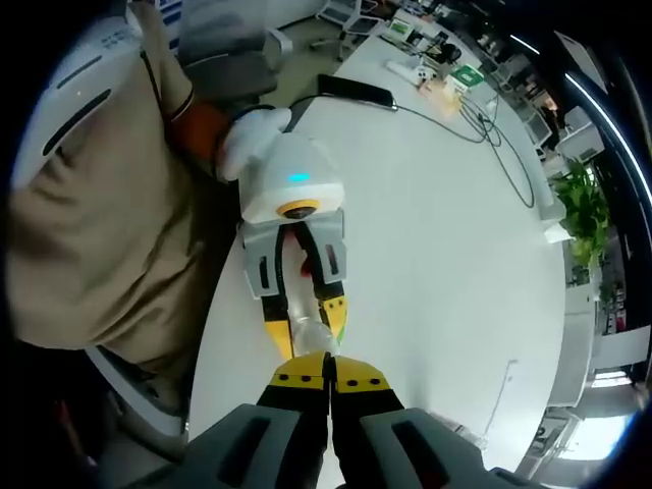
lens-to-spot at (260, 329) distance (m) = 0.218
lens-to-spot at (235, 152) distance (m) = 0.116
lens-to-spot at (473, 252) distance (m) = 0.344
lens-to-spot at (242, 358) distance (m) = 0.204
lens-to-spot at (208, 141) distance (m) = 0.257
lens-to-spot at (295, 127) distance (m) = 0.292
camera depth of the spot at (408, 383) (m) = 0.250
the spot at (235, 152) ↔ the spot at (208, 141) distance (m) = 0.219
